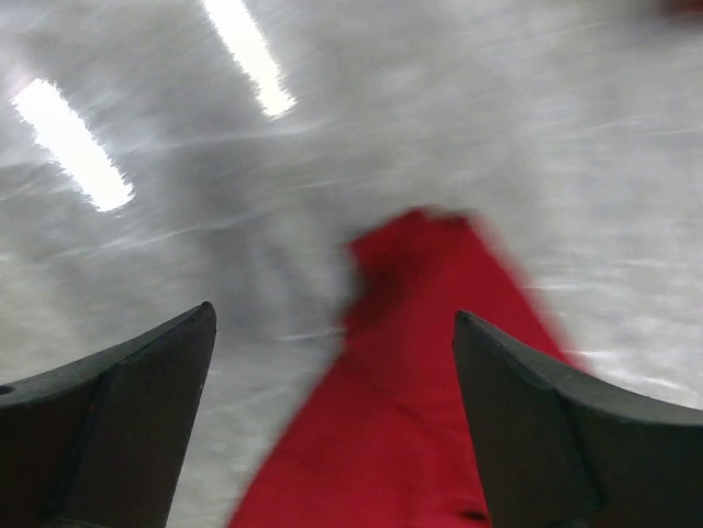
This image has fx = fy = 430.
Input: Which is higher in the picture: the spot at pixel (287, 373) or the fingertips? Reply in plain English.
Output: In the picture, the fingertips appear higher than the spot at pixel (287, 373).
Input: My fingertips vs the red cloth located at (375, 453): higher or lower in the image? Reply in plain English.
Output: The fingertips are higher in the image.
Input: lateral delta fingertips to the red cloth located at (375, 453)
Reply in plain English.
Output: Something like 0.8 inches to the right.
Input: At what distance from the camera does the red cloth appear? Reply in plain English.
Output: Looks like 9.7 inches.
